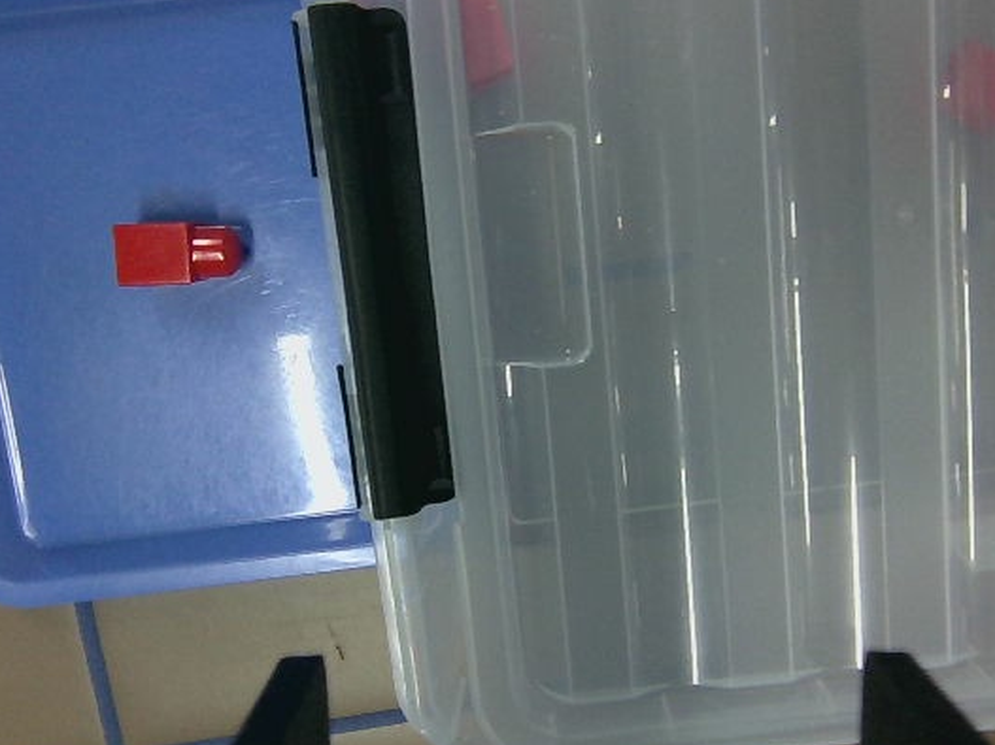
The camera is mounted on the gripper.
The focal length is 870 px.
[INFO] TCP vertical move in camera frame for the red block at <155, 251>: up
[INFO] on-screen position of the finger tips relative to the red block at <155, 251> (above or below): below
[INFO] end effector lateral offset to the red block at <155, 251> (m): 0.201 to the left
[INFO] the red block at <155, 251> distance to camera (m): 0.437
